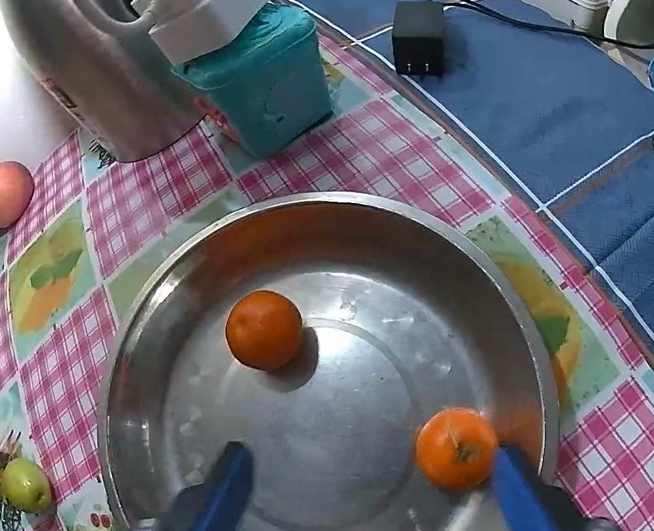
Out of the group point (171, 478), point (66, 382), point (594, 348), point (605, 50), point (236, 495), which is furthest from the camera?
point (605, 50)

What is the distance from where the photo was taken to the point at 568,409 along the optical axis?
0.168 meters

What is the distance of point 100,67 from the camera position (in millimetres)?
243

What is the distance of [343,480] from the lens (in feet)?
0.593

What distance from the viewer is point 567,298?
0.192m

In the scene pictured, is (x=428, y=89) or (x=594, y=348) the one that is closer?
(x=594, y=348)

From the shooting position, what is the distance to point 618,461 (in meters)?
0.146

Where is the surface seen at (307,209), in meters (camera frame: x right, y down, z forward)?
(-0.010, -0.030, 0.217)

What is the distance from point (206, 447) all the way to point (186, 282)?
95 mm

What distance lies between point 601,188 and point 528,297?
0.100 meters

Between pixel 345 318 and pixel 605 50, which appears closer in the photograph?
pixel 345 318

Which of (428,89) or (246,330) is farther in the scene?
(428,89)

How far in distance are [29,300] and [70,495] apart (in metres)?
0.179

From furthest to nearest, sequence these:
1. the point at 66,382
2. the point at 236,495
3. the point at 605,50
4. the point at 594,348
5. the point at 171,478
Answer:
the point at 605,50, the point at 66,382, the point at 171,478, the point at 594,348, the point at 236,495

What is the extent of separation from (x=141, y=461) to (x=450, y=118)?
11.60 inches

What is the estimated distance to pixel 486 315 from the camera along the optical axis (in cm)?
18.0

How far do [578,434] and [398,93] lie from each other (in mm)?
258

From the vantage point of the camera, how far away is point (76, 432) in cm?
23.1

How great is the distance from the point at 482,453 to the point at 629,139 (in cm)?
25.2

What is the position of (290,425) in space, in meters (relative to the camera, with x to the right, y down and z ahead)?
(-0.020, 0.083, 0.200)

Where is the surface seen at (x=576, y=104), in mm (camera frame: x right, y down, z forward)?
(182, -134, 250)

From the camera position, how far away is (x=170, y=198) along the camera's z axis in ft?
0.955

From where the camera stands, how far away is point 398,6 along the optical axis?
0.283 metres
